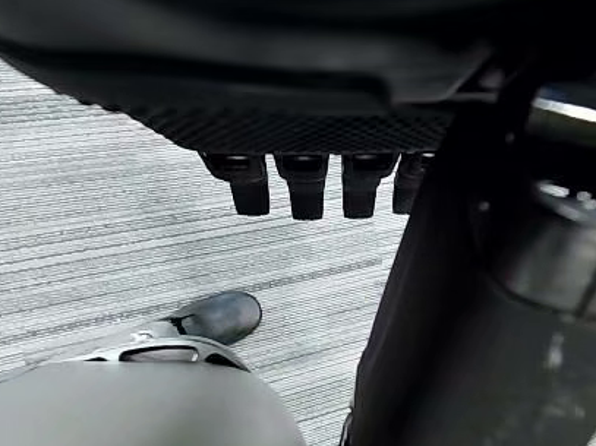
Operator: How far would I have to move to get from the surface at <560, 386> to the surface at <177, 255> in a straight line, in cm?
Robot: 57.9
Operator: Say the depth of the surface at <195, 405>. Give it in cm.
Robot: 12.8
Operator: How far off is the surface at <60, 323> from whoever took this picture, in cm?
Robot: 55.8
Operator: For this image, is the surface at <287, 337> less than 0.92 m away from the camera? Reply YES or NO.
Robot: YES.
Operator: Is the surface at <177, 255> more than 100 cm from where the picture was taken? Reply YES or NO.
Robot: NO.
